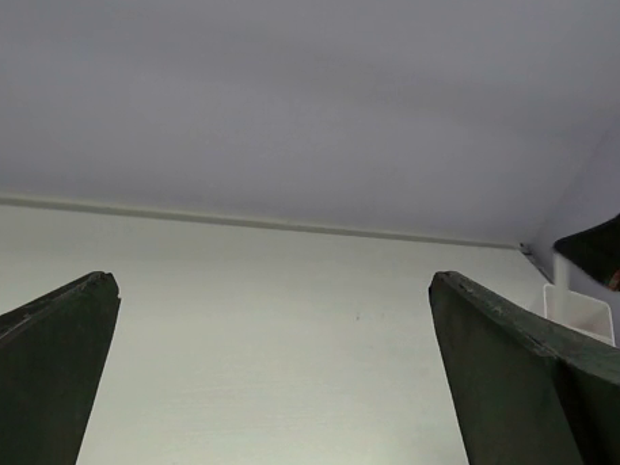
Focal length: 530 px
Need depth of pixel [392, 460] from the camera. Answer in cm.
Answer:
56.2
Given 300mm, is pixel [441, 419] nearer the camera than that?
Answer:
no
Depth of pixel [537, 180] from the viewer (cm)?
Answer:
102.1
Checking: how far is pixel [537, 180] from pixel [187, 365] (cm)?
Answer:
76.2
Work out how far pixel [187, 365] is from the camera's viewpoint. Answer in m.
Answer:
0.573
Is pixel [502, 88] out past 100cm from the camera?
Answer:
no
